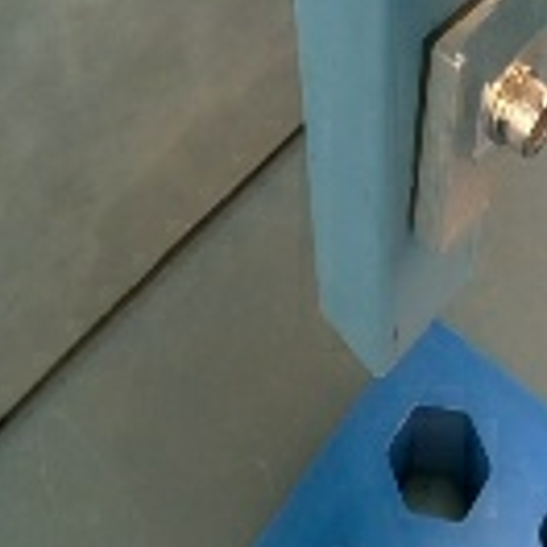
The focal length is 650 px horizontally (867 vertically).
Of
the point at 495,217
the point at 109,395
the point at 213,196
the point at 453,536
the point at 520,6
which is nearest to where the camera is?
the point at 520,6

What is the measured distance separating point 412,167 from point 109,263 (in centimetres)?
29.0

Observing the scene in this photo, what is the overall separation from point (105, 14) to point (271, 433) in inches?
8.19

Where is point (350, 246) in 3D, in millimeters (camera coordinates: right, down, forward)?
(19, -5, 156)

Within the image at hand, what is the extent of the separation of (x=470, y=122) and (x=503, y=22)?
0.053 feet

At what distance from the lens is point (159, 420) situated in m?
0.36

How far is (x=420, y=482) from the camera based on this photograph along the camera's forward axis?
311 mm

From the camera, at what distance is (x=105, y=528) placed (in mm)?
330

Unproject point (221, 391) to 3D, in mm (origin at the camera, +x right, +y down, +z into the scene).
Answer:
(-27, 49, 361)

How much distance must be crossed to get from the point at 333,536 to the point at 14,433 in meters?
0.20

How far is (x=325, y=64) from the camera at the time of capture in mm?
125

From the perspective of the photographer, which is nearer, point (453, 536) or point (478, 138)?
point (478, 138)

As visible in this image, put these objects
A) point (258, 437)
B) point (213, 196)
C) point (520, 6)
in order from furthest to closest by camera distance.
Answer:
1. point (213, 196)
2. point (258, 437)
3. point (520, 6)

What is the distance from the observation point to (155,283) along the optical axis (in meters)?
0.41

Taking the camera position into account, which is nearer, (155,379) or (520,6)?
(520,6)

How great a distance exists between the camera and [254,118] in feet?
1.43

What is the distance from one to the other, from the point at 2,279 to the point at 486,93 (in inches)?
12.42

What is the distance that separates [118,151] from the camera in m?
0.40

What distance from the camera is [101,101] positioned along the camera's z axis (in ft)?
1.29

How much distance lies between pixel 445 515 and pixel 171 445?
0.14 m

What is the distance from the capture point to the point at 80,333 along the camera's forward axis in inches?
15.21

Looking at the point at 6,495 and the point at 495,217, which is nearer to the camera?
the point at 6,495

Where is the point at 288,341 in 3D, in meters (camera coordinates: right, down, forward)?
(0.009, 0.029, 0.371)
